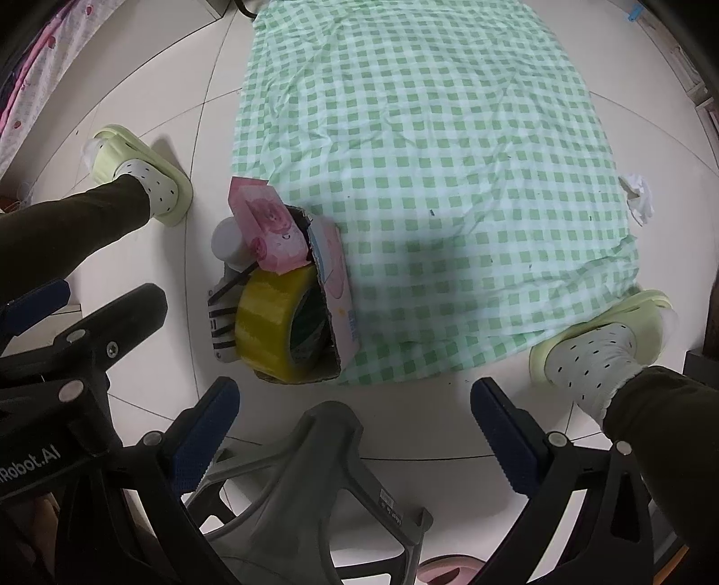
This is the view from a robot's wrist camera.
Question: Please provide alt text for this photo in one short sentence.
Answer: A view from above shows a checked cloth on a tiled floor beside a box of assorted items, with a person's feet on either side.

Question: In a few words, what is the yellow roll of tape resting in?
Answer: An open cardboard box

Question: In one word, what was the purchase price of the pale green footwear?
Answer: Unknown

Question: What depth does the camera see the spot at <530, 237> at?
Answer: The depth is 26.9 cm.

